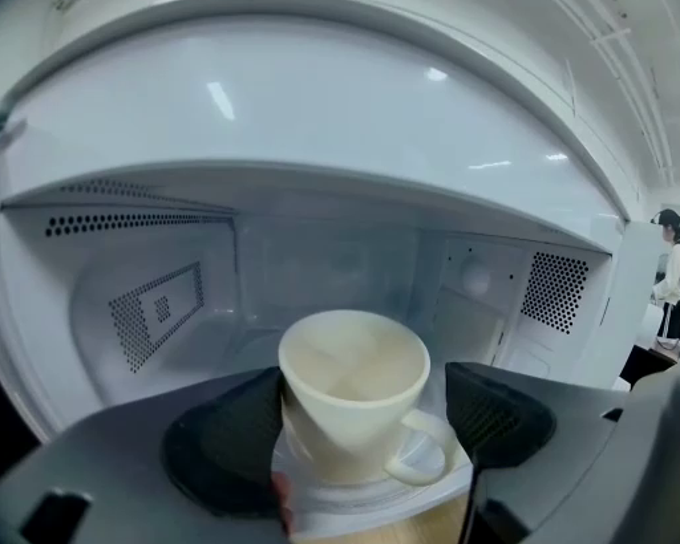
The point at <306, 256> is at a depth of 28.5cm.
In this photo, of the point at <234, 321> and the point at <182, 271>, the one closer to the camera is the point at <182, 271>.
distance from the point at <535, 287> to the point at <306, 256> is roughly 26.8cm
The point at <295, 224> appears at a camera distance of 27.1cm.
Looking through the camera, the point at <468, 427> is about 5.6cm away.
Along the camera's viewing axis, the point at <330, 300> is 30.8cm out.
The z-distance from the camera to the point at <535, 287> is 12.2cm.
